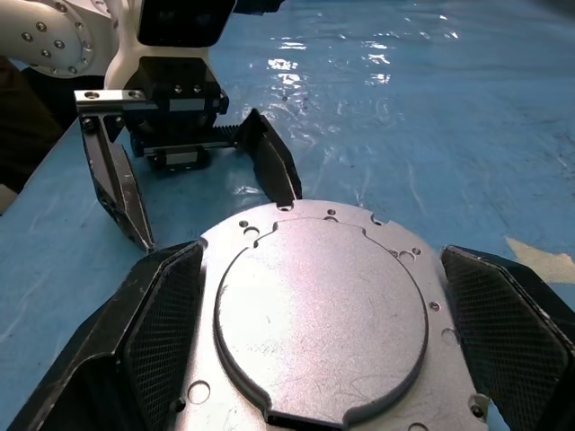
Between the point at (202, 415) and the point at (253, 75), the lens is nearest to the point at (202, 415).
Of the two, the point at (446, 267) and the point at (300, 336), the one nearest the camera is the point at (300, 336).
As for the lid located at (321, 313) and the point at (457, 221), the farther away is the point at (457, 221).
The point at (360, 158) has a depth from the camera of 247 millimeters.
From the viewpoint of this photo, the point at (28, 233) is 196 millimeters away.
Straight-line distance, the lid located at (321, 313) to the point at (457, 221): 147 millimeters.
